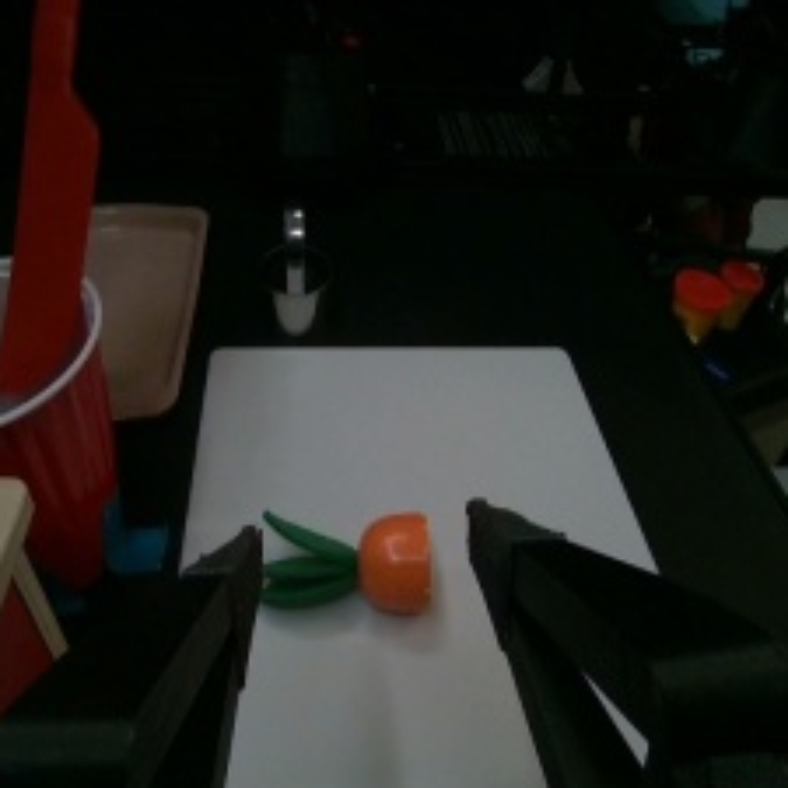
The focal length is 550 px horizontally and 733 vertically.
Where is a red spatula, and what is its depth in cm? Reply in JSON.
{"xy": [40, 327], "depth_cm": 26.0}
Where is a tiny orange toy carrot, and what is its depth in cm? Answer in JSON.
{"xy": [394, 558], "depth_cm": 27.5}
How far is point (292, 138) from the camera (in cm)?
53.7
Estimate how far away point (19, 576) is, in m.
0.191
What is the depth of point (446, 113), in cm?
68.6
